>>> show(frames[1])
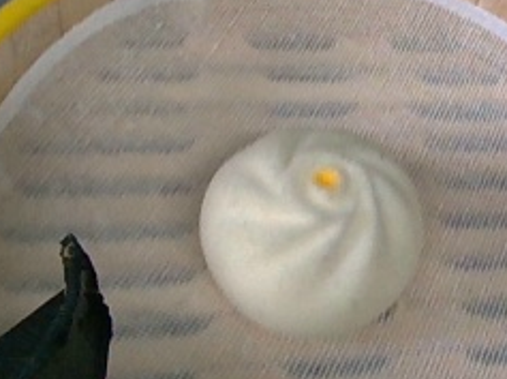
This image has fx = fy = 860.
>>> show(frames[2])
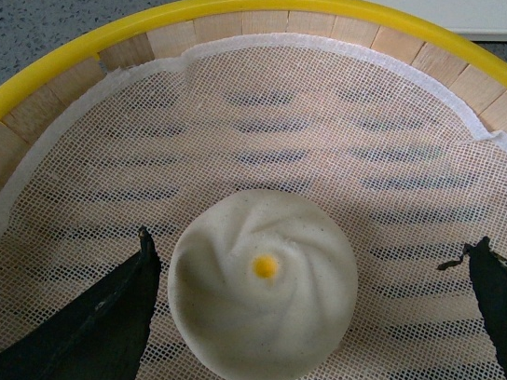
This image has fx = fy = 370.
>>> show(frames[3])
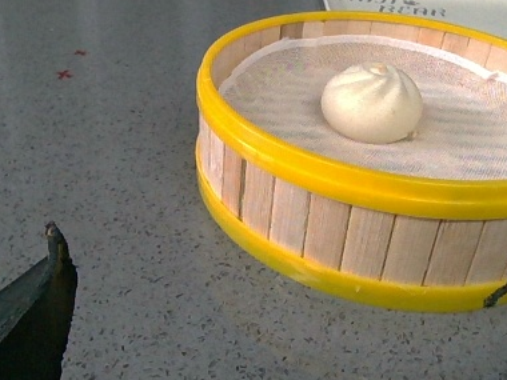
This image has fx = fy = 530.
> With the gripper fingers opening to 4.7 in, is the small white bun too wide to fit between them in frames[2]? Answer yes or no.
No
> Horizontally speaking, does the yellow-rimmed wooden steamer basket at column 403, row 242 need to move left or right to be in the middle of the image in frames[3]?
Left
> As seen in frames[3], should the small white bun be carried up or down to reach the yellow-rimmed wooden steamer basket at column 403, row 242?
Down
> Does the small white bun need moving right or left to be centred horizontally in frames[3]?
Left
